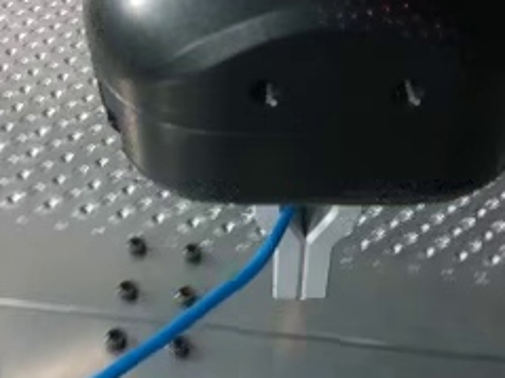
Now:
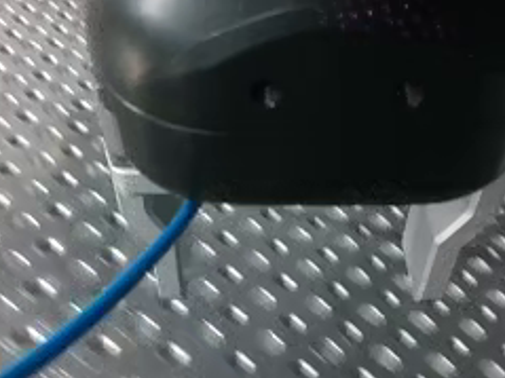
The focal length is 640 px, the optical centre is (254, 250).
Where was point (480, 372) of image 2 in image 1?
out of view
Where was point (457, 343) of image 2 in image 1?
out of view
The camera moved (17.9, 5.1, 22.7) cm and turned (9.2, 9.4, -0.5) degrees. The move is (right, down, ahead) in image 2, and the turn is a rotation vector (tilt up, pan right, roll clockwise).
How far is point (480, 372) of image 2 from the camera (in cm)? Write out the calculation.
In image 1: out of view, so can't triangulate
Depth by eye ≈ 21.7 cm
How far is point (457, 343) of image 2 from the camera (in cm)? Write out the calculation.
In image 1: out of view, so can't triangulate
Depth by eye ≈ 22.6 cm
